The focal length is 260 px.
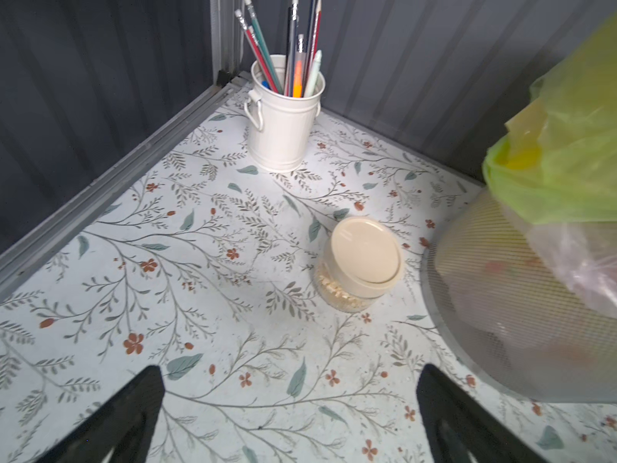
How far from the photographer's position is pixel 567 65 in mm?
207

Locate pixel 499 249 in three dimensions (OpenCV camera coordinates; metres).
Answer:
(0.177, 0.016, 0.256)

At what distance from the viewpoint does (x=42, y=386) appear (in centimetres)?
19.9

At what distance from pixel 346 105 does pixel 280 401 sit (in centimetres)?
49.8

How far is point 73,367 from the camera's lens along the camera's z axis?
0.210 meters

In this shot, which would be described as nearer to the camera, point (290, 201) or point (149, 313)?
point (149, 313)

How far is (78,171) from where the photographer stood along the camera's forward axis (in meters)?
0.325

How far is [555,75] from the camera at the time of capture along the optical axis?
21.6 centimetres

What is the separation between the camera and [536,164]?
0.640 feet

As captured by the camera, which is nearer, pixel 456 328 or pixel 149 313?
pixel 149 313

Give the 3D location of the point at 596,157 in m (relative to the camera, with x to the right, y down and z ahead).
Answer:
(0.160, -0.039, 0.158)

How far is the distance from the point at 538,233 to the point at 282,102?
0.872ft

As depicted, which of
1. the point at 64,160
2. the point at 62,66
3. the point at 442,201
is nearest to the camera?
the point at 62,66

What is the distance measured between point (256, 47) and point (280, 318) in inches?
11.86

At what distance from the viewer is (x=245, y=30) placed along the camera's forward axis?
0.970ft

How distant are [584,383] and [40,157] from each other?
596 mm

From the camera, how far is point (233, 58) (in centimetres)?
51.5

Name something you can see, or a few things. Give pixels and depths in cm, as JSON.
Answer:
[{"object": "cream-lidded jar", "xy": [359, 265], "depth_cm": 25.6}]
